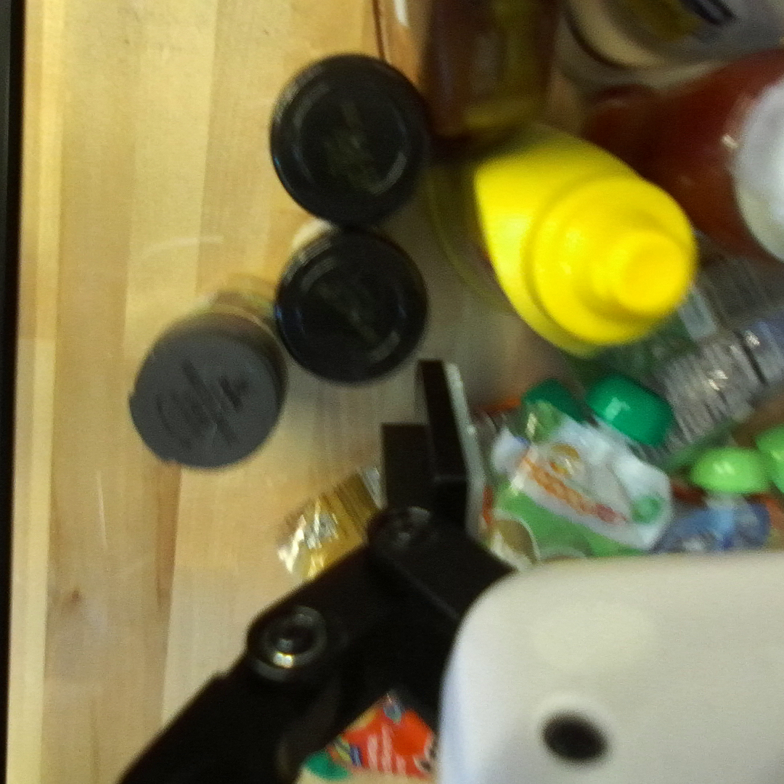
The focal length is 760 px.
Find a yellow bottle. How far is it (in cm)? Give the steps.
Position in the image: (581, 240)
Endpoints: (507, 299), (622, 162)
Span in pixels = √((622 - 507)² + (299 - 162)²) = 179 px
True span ≈ 4.5 cm
Distance from the camera = focal length · true span / span in pixels = 760 · 4.5 / 179 = 19.1 cm
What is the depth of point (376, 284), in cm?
21.6
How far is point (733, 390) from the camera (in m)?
0.31
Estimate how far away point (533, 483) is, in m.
0.30
